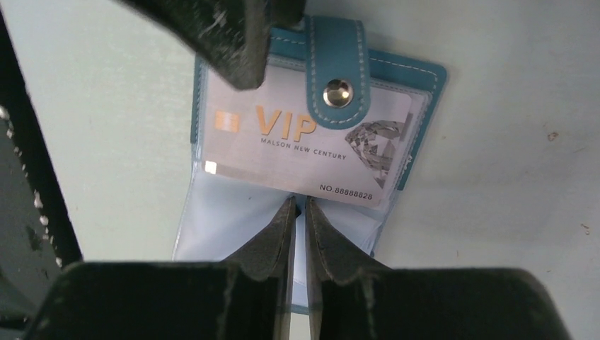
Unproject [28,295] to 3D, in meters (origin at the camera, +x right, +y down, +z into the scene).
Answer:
(-0.195, 0.089, 0.215)

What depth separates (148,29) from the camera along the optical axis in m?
0.13

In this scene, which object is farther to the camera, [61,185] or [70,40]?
[61,185]

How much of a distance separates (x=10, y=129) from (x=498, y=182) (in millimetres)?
249

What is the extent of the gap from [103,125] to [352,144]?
12.4 centimetres

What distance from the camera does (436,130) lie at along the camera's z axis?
0.453ft

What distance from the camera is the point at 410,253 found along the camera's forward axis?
17.0 centimetres

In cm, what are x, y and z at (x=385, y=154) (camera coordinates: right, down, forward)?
(3.7, -0.7, 13.7)

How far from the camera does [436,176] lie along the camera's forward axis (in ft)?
0.48

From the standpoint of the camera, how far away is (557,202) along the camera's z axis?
14.8 cm

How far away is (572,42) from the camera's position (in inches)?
4.63

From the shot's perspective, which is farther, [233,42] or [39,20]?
[39,20]

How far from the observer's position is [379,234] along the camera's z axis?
16.3 cm

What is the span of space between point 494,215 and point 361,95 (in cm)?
10.6

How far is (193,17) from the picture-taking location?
0.08 m

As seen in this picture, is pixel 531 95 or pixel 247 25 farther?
pixel 531 95

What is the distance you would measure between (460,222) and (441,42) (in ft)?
0.30

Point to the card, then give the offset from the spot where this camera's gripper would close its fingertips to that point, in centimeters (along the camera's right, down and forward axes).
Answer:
(282, 151), offset (-0.7, -2.5, -1.3)
